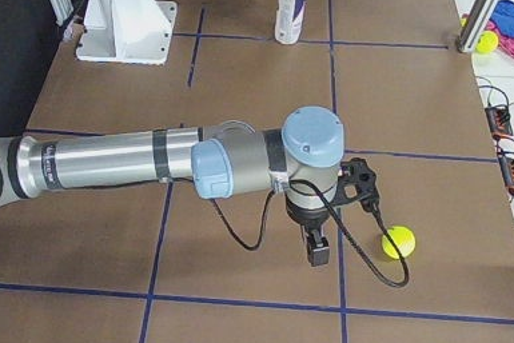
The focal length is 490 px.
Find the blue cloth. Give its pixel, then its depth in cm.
(509, 19), 164.8 cm
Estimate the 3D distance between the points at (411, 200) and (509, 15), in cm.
93.2
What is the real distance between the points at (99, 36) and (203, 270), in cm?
79.2
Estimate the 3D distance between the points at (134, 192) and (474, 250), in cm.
77.9
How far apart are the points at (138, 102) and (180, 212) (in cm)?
36.1
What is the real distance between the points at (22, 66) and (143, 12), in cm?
38.8
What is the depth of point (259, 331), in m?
0.98
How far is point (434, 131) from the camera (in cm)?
127.0
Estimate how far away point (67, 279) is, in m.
1.04
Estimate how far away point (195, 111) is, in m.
1.31
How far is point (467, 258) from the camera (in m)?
1.07
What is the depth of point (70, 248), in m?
1.08
